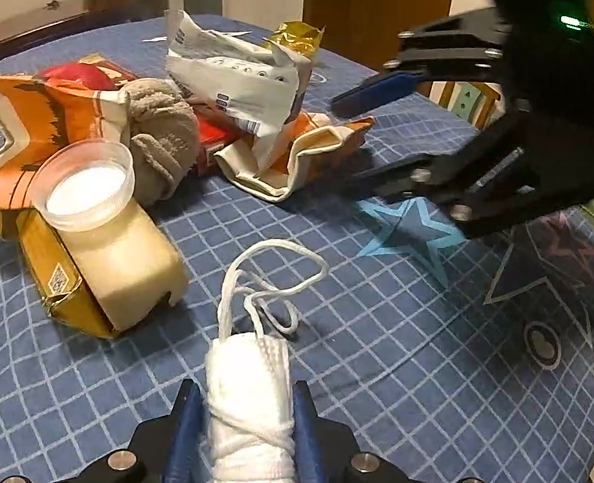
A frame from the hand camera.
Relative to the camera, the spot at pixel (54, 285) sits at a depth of 11.0 centimeters.
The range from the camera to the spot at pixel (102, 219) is 11.7 centimeters.
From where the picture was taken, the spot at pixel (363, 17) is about 170.3 centimeters away.
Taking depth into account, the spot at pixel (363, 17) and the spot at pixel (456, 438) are 207.4 centimeters apart.
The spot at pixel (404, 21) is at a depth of 153.4 centimeters.
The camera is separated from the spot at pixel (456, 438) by 11.3 centimeters.
